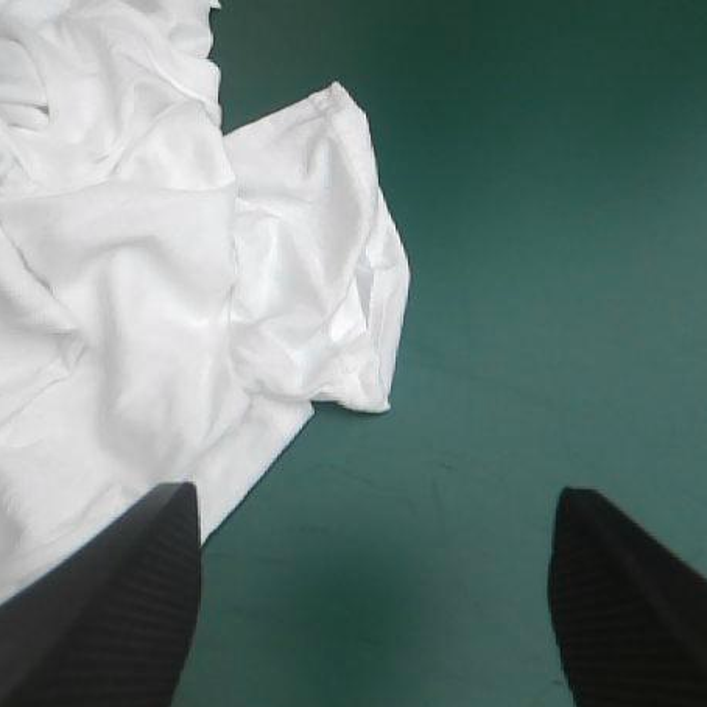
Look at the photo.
How far would my fingertips travel in a straight line to get to the cloth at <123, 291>?

22.7 centimeters

What's the remaining forward stroke to the sleeve at <320, 291>?

23.4 centimeters

Is the sleeve at <320, 291> on the left or right of the gripper as seen in the photo?

left

